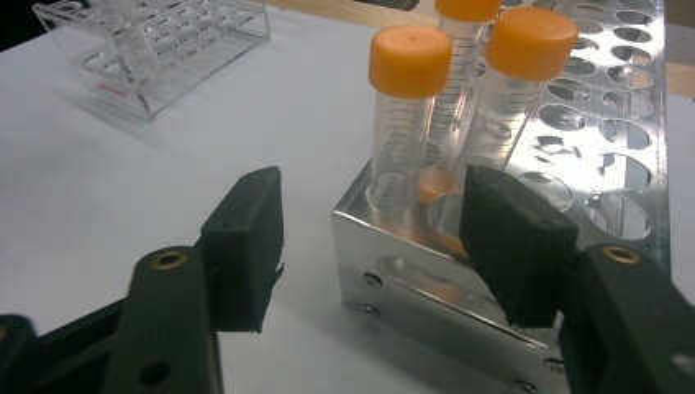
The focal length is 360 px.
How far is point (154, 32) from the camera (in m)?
0.263
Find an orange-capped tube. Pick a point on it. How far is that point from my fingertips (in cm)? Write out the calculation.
Where the fingertips would meet: at (375, 217), depth ≈ 11.2 cm
Orange-capped tube: at (412, 48), depth ≈ 8.6 cm
Ahead = object depth − fingertip depth = 8.6 − 11.2 = -2.6 cm
Right of the fingertips ≈ 0.7 cm
Down from the fingertips ≈ -4.2 cm
Straight-line distance = √(ahead² + right² + down²) = √((-2.6)² + 0.7² + (-4.2)²) = 5.0 cm
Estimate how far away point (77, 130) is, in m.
0.277
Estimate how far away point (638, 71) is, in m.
0.172
